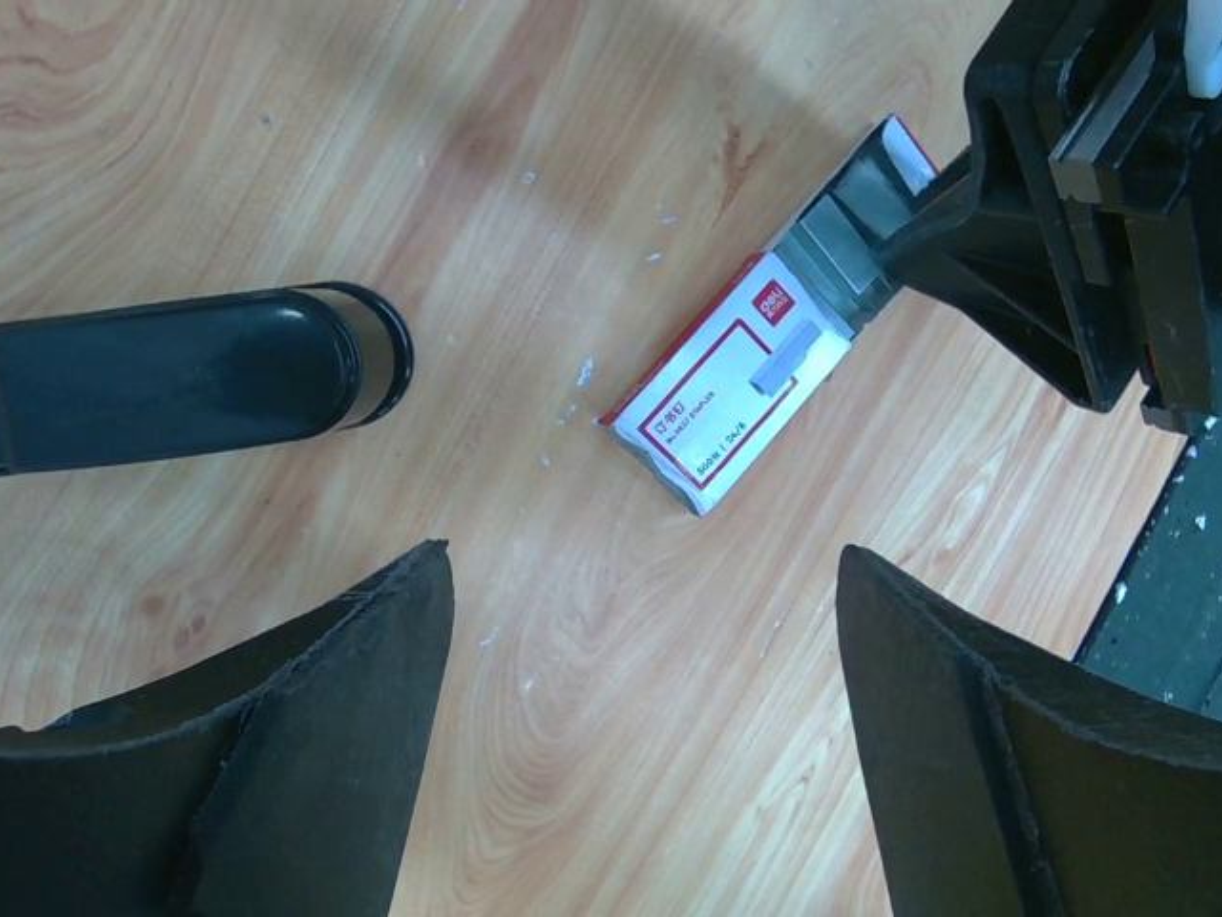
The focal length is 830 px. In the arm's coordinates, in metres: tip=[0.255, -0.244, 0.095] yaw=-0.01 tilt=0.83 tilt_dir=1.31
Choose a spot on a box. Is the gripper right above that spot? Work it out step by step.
Box: at (762, 344)
Going straight down, the gripper lands at: (559, 497)
Error right in the picture ~ 0.056 m
Error up in the picture ~ 0.044 m
Picture right, in the arm's axes = (cos(yaw), sin(yaw)) = (cos(-0.01), sin(-0.01)) = (1.000, -0.010)
Picture up, in the arm's axes = (-sin(yaw), cos(yaw)) = (0.010, 1.000)
Move = error right * picture right + error up * picture up = 0.056 * (1.000, -0.010) + 0.044 * (0.010, 1.000) = (0.056, 0.043) m
Goal = tip + move = (0.255, -0.244) + (0.056, 0.043) = (0.311, -0.201) m
Length of the move = sqrt(0.056**2 + 0.043**2) = 0.071 m
Lined up (within 0.02 m)? 0.071 >= 0.02, so no
